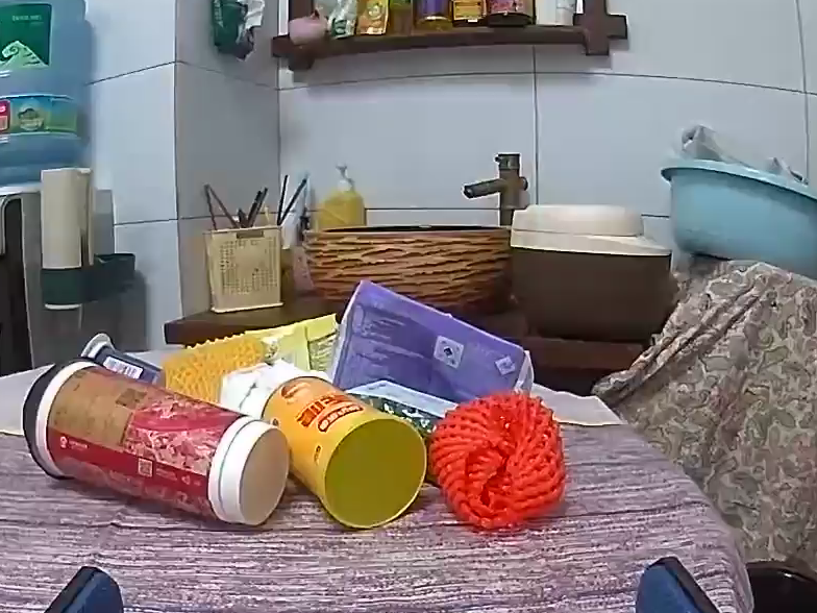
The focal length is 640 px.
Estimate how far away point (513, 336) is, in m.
0.91
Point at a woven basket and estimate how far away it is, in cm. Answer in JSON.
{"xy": [410, 266], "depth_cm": 97.2}
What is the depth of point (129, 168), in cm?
111.7
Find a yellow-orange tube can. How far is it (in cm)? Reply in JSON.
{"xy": [347, 454], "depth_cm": 36.1}
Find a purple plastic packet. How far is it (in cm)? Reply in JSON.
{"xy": [430, 339], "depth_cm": 49.1}
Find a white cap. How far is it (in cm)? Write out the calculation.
Location: (249, 472)
Edge pixels: (233, 521), (264, 422)
Size in the image = sqrt((264 - 233)^2 + (521 - 422)^2) = 104 px
Real size: about 6.0 cm
Distance from the camera = focal length * real size / size in the image = 640 * 6.0 / 104 = 36.9 cm
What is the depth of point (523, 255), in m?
0.88
